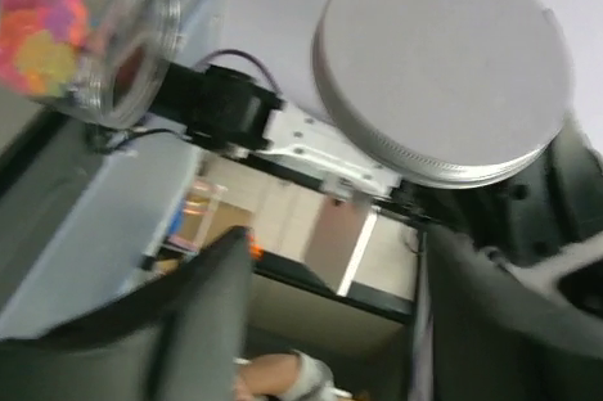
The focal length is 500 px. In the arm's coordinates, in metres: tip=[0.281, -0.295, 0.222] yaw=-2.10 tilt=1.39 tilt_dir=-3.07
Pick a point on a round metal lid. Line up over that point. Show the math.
Round metal lid: at (444, 63)
Going straight down, the gripper lands: left of the picture
Error right in the picture ≈ 0.057 m
Error up in the picture ≈ -0.016 m
Picture right, in the arm's axes = (cos(yaw), sin(yaw)) = (cos(-2.10), sin(-2.10)) = (-0.505, -0.863)
Picture up, in the arm's axes = (-sin(yaw), cos(yaw)) = (0.863, -0.505)
Move = error right × picture right + error up × picture up = 0.057 × (-0.505, -0.863) + (-0.016) × (0.863, -0.505) = (-0.043, -0.041) m
Target = tip + move = (0.281, -0.295) + (-0.043, -0.041) = (0.238, -0.336) m
Distance to move = √((-0.043)² + (-0.041)²) = 0.059 m
Lined up before the move (within 0.02 m)? 0.059 ≥ 0.02, so no
